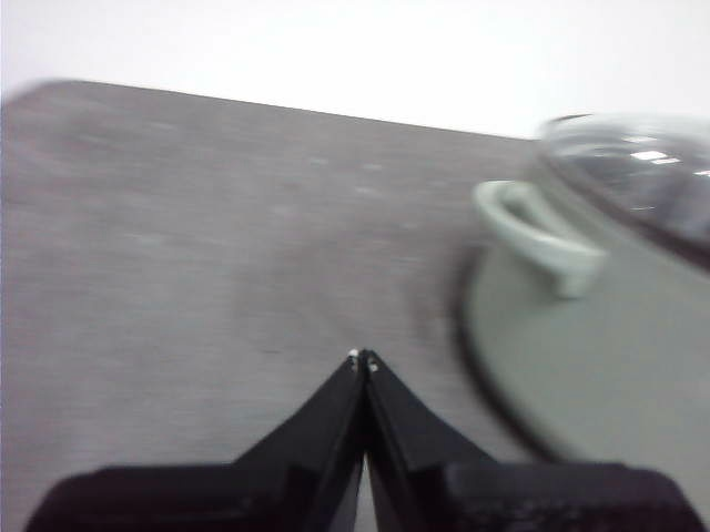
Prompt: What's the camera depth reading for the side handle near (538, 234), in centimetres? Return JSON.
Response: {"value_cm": 21.3}

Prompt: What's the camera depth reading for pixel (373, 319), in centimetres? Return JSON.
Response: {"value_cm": 33.9}

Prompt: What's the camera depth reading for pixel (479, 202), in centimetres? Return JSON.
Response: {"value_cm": 23.5}

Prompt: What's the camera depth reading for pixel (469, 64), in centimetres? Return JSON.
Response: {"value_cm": 71.6}

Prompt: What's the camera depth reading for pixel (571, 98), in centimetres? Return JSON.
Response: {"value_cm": 76.0}

